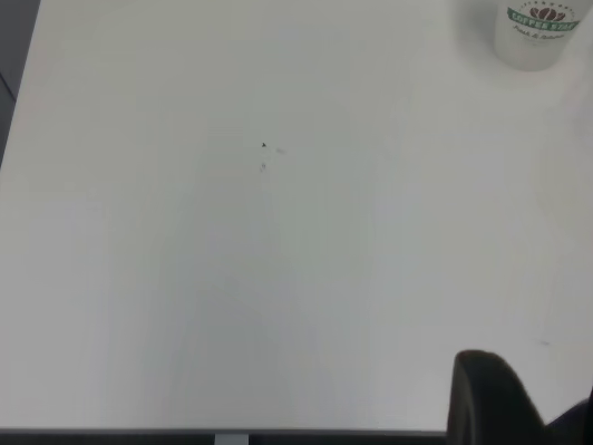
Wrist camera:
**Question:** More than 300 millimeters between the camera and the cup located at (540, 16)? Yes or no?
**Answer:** yes

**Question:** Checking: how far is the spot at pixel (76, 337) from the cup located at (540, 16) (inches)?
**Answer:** 17.6 inches

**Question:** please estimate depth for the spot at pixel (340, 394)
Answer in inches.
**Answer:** 19.0 inches

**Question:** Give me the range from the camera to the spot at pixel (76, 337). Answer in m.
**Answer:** 0.505 meters

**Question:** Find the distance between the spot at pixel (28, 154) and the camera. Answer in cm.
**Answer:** 58.4 centimeters

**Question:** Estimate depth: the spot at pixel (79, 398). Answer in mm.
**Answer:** 483 millimeters

